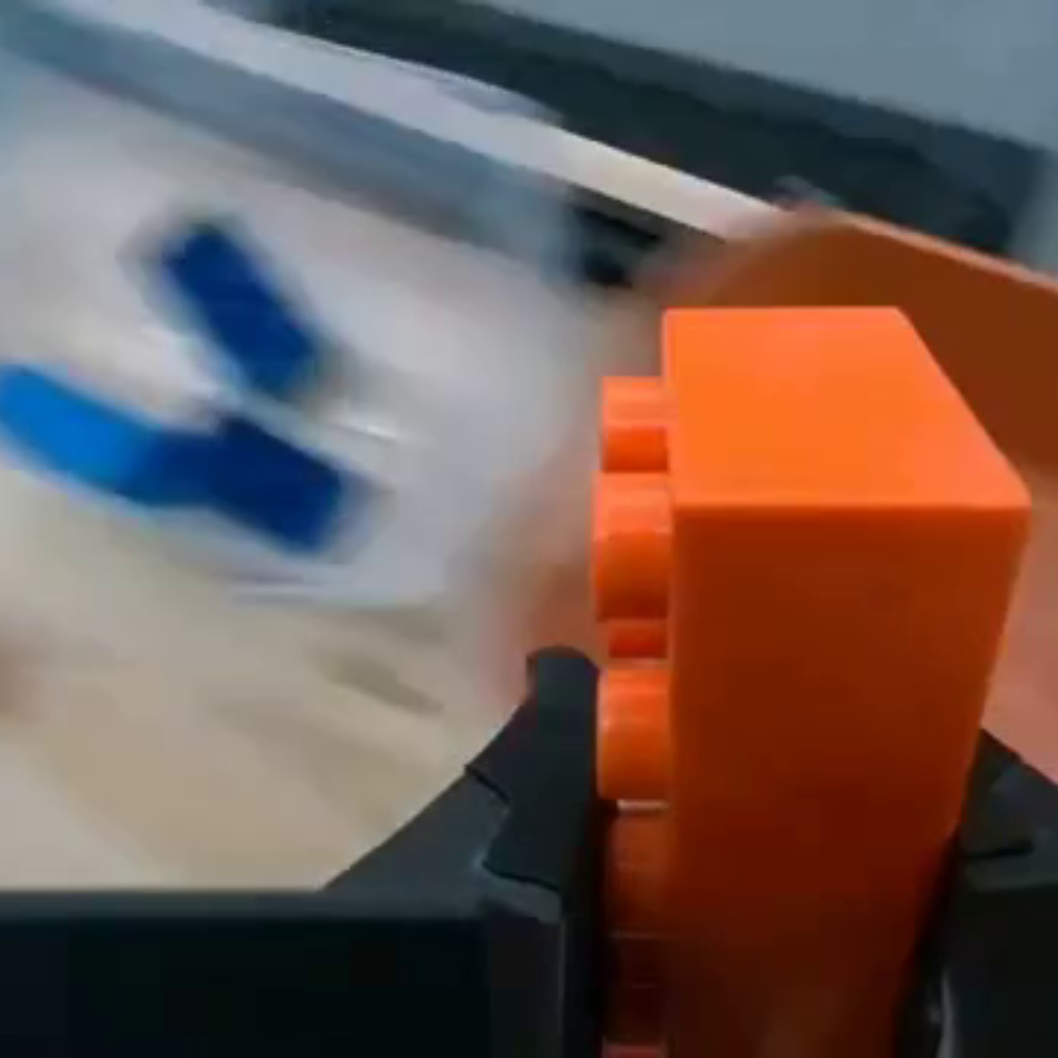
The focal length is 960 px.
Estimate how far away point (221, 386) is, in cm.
33.5
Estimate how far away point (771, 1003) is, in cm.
7.2
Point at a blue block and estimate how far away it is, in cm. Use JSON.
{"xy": [254, 327], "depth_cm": 30.5}
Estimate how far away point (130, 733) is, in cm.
30.9
